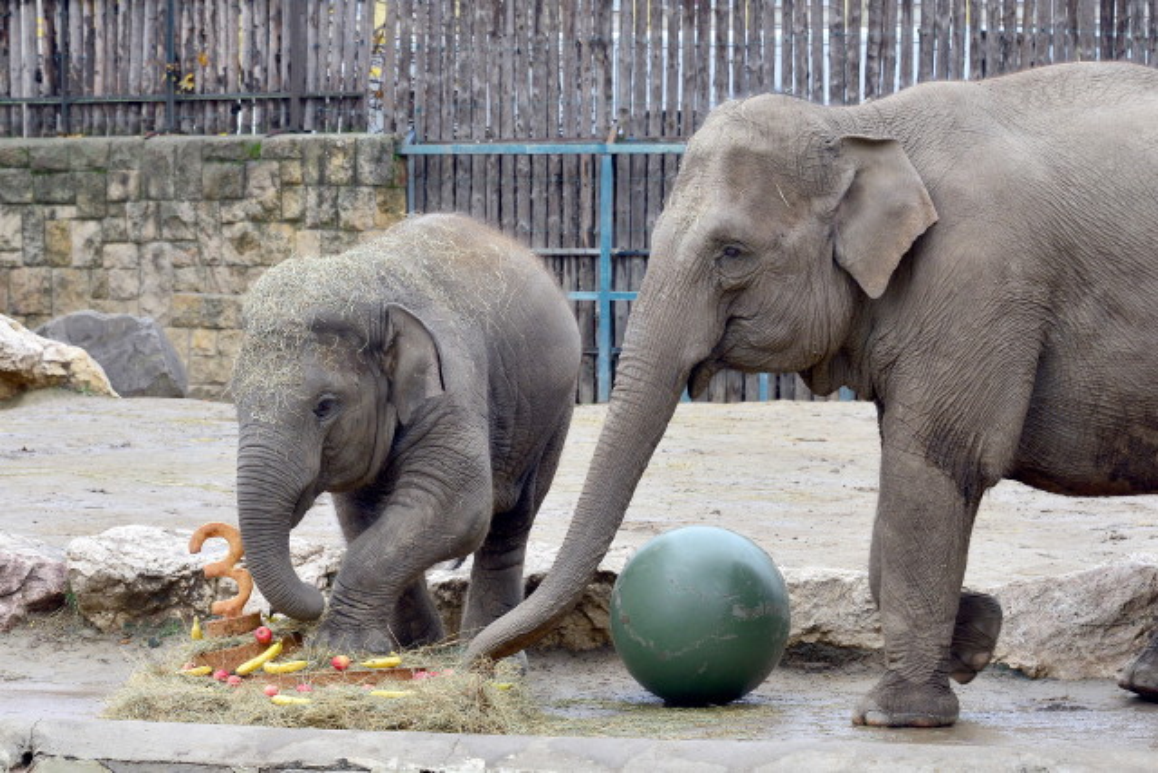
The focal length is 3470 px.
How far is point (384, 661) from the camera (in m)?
10.638
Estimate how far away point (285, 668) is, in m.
10.681
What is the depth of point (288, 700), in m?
10.034
